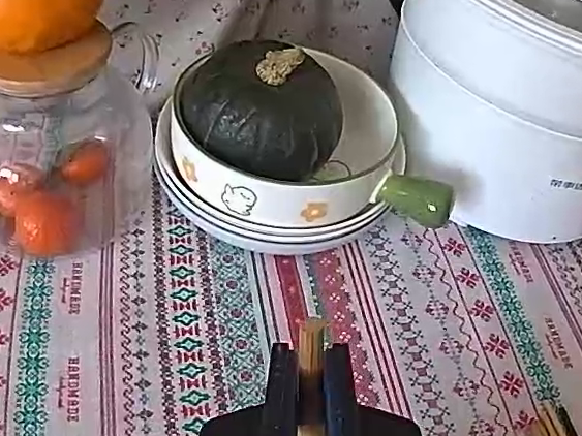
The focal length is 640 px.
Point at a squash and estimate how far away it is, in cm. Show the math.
Position in the image: (259, 103)
Edges: (184, 80), (340, 132)
Apparent size = sqrt((340 - 184)^2 + (132 - 80)^2) = 164 px
Actual size ≈ 10.2 cm
Distance from the camera = focal length * actual size / apparent size = 640 * 10.2 / 164 = 39.8 cm
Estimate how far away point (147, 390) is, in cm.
33.5
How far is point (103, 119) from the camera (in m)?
0.383
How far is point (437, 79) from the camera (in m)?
0.411
